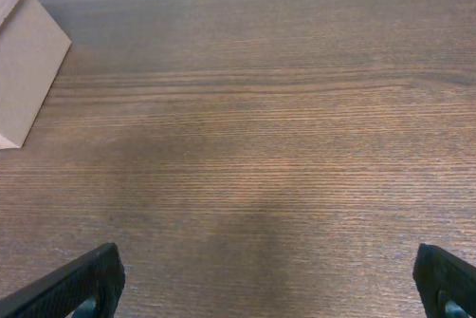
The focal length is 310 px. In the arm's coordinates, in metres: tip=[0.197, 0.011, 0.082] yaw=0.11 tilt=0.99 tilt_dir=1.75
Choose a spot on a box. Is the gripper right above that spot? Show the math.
Box: pixel (20, 42)
Where the gripper would land: (290, 296)
Error right in the image ≈ -0.221 m
Error up in the image ≈ 0.190 m
Image right, in the arm's axes = (cos(yaw), sin(yaw)) = (cos(0.11), sin(0.11)) = (0.994, 0.110)
Image up, in the arm's axes = (-sin(yaw), cos(yaw)) = (-0.110, 0.994)
Move = error right × image right + error up × image up = -0.221 × (0.994, 0.110) + 0.190 × (-0.110, 0.994) = (-0.241, 0.165) m
New position = tip + move = (0.197, 0.011) + (-0.241, 0.165) = (-0.044, 0.176) m
Length of the move = √((-0.241)² + 0.165²) = 0.292 m
Lined up (within 0.02 m)? 0.292 ≥ 0.02, so no
